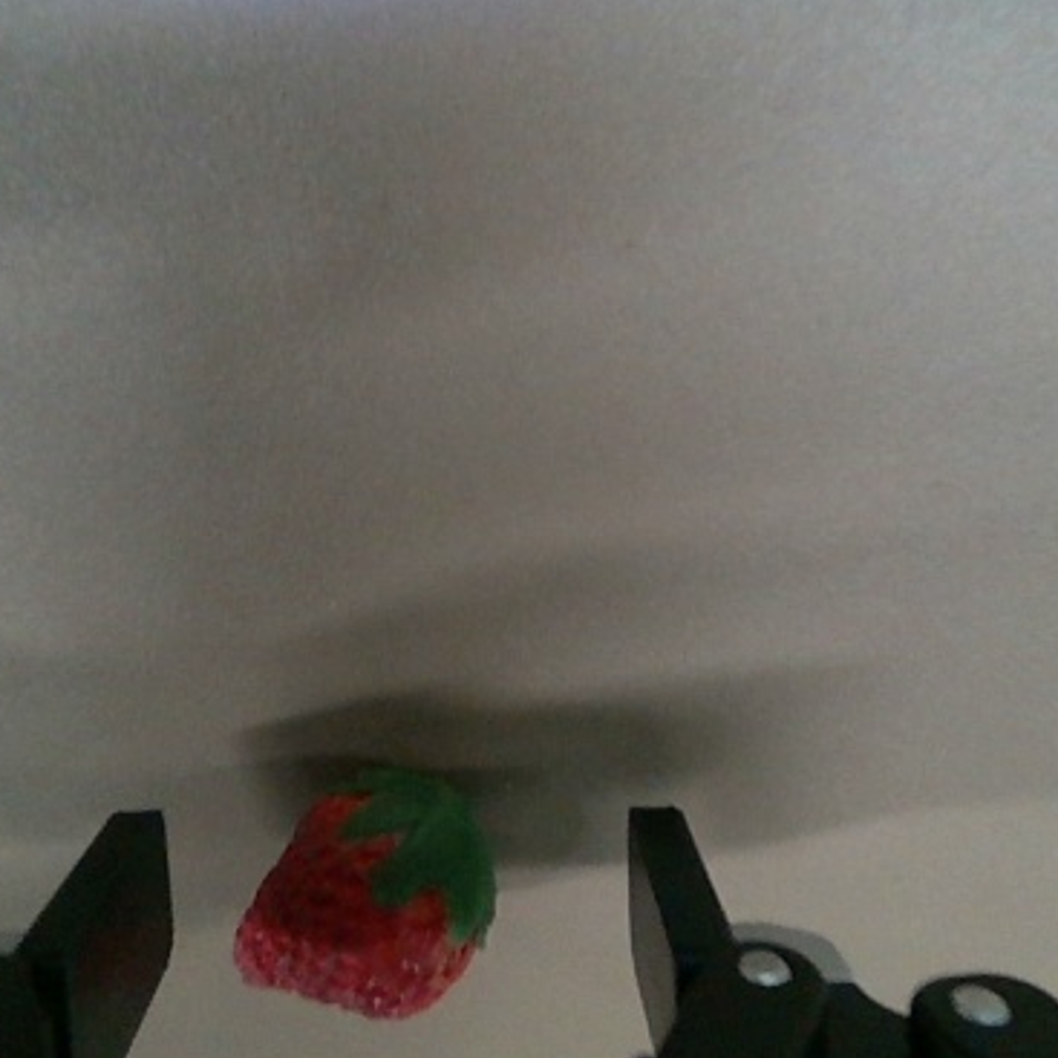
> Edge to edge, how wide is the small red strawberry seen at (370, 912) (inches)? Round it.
Approximately 1 in.
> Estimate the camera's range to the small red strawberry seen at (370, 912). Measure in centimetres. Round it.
Approximately 15 cm.
